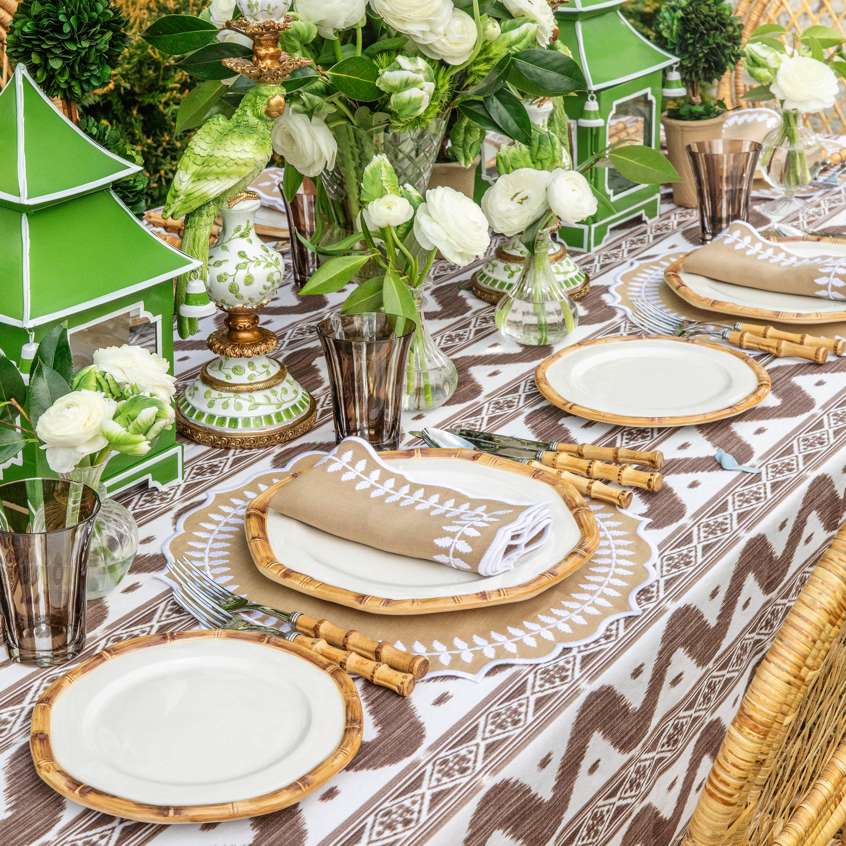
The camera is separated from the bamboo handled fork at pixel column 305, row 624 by 3.8 feet.
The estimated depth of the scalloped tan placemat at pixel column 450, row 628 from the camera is 3.8 feet.
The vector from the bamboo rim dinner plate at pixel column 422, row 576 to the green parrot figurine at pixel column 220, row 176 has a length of 1.4 feet.
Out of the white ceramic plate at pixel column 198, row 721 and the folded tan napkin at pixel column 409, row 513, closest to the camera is the white ceramic plate.
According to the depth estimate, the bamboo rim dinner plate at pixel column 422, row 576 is 4.0 feet from the camera.
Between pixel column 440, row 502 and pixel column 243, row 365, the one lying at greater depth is pixel column 243, row 365.
